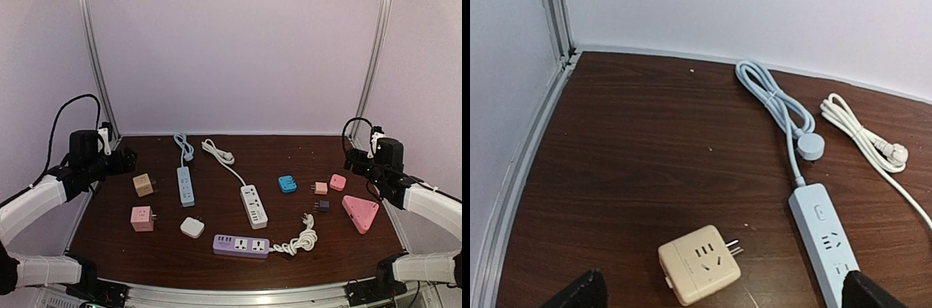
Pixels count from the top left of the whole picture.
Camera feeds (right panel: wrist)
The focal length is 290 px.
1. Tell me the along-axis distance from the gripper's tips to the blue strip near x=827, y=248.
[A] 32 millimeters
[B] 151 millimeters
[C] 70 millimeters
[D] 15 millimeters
B
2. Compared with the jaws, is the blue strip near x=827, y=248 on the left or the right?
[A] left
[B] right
B
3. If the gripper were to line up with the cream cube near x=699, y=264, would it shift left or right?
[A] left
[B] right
A
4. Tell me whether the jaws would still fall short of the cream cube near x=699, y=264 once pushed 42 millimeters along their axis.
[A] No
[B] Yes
B
